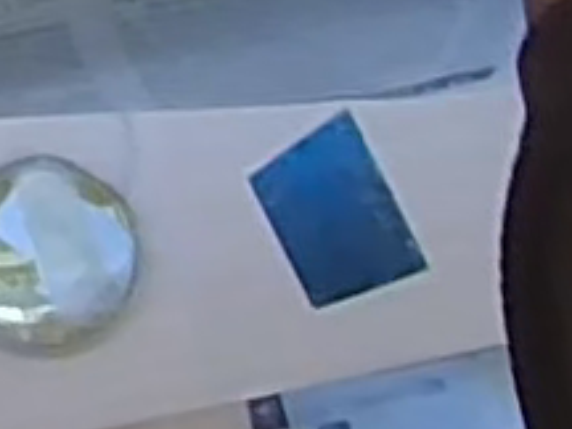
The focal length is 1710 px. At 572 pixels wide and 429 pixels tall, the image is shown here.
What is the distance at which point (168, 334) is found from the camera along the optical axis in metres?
1.312

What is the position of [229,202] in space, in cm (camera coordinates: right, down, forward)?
(-4.2, -0.9, 126.5)

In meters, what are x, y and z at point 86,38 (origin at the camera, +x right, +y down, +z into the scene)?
(-0.034, -0.030, 0.294)

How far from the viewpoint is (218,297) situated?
4.238ft

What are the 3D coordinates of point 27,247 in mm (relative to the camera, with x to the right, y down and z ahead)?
(-200, 26, 1320)

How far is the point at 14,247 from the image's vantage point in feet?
4.338

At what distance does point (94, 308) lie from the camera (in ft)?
4.334

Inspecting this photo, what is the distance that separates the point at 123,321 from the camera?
4.342 ft

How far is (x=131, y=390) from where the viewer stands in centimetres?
133.1

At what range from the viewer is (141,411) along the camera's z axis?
4.390 feet

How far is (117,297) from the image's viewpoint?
1.319 meters

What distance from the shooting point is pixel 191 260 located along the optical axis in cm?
129.3
